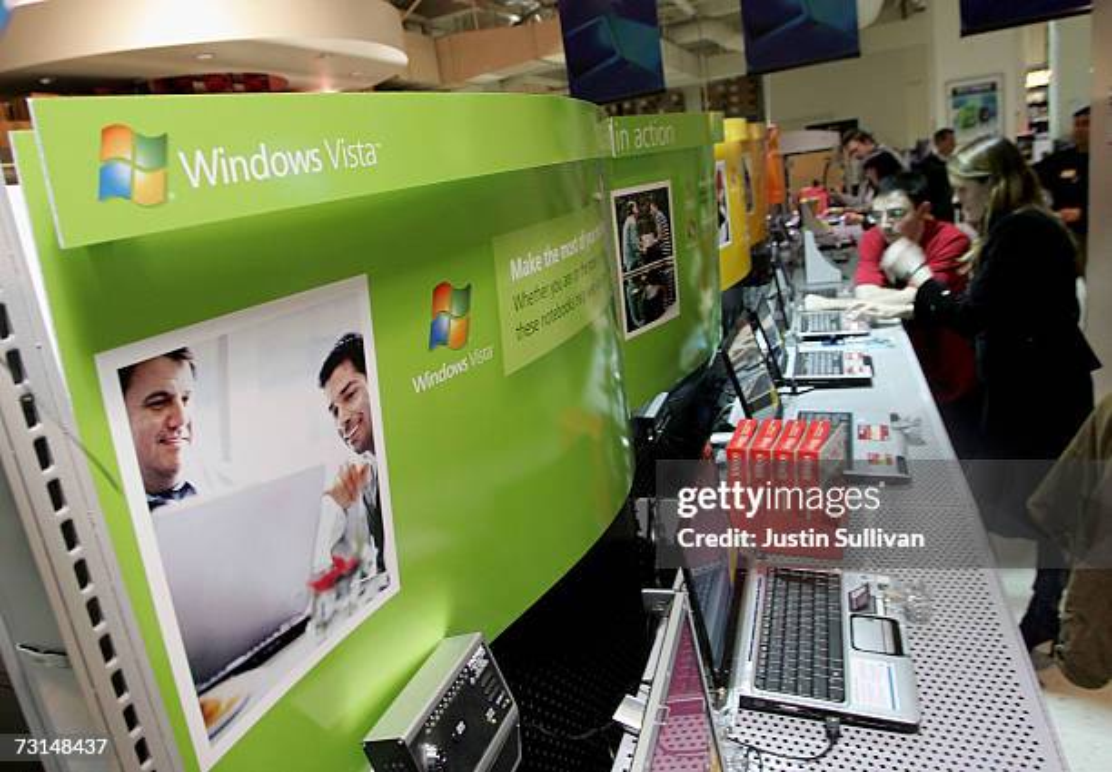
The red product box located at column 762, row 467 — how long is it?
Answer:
I'd put the red product box located at column 762, row 467 at 0.20 m.
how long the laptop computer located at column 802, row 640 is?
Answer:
Maybe 0.41 m.
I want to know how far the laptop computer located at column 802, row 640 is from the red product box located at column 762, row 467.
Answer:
I get 0.32 m.
